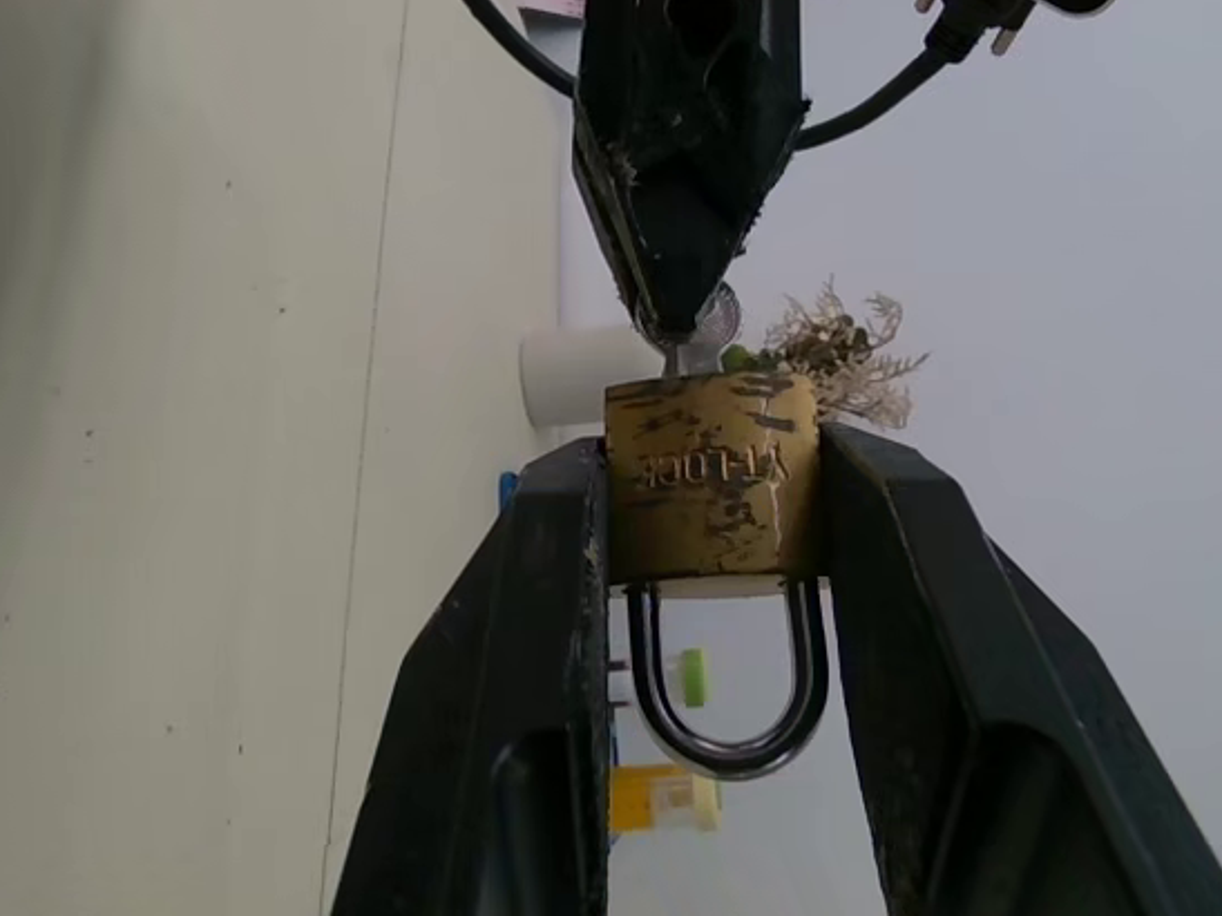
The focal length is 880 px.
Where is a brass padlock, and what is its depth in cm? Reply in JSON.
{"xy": [713, 463], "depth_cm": 9.3}
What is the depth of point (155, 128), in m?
0.240
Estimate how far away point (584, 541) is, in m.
0.078
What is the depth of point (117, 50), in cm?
22.7
